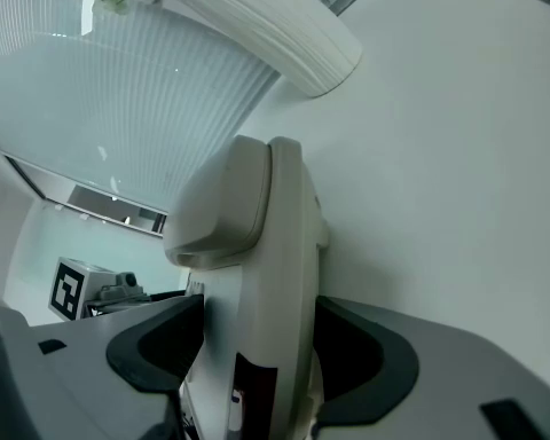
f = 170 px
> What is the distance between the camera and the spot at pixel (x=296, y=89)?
21.9 centimeters
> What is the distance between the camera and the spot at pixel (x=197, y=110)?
39.3 centimeters
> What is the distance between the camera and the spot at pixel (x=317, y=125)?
15.8 centimeters
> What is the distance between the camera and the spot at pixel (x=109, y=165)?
54.8 centimeters
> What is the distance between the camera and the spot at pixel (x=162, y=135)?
45.5 centimeters
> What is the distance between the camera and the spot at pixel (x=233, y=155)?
6.2 centimeters
